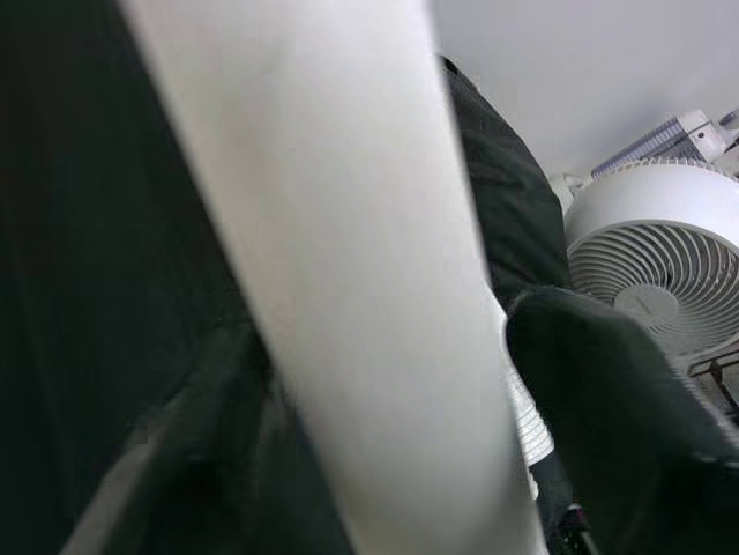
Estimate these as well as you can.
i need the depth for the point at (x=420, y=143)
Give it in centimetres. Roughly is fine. 6
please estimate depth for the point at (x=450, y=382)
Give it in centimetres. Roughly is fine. 7
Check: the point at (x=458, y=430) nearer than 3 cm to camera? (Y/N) N
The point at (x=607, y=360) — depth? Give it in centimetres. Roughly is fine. 7
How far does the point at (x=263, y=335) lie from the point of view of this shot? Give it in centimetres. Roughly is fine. 8
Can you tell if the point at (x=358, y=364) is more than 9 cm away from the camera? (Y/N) N
